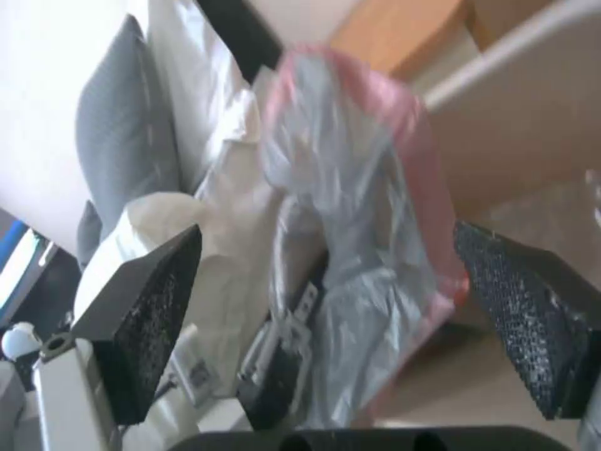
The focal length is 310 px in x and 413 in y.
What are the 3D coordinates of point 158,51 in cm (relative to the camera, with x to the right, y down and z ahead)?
(-32.4, -29.4, 67.7)

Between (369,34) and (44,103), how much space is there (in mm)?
1337

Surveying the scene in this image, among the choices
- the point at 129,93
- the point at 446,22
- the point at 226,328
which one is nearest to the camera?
the point at 446,22

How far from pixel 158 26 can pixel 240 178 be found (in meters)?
0.321

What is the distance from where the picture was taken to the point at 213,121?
0.700 metres

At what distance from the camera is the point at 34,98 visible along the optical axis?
1.181 metres

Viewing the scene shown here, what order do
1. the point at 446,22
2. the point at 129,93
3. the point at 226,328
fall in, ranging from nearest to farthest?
1. the point at 446,22
2. the point at 226,328
3. the point at 129,93

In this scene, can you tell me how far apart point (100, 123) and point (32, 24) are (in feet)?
2.142

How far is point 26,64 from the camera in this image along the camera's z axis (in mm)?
1100

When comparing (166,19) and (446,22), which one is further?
(166,19)

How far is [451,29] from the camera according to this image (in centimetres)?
29.8

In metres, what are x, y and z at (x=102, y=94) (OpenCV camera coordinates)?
(-0.423, -0.208, 0.636)

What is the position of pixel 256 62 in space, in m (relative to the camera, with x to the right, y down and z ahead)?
(-0.118, -0.315, 0.783)

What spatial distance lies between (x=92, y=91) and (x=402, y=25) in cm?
64.4

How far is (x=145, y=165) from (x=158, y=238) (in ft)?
0.881

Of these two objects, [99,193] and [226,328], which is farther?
[99,193]

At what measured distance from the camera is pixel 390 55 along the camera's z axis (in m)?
0.371

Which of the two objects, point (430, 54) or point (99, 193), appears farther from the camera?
point (99, 193)

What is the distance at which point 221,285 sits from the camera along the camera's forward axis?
510 mm

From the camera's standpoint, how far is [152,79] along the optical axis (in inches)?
26.03

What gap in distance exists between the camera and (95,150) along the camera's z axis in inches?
25.46

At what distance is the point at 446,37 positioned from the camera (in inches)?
12.02

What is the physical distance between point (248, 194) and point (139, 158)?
0.234m
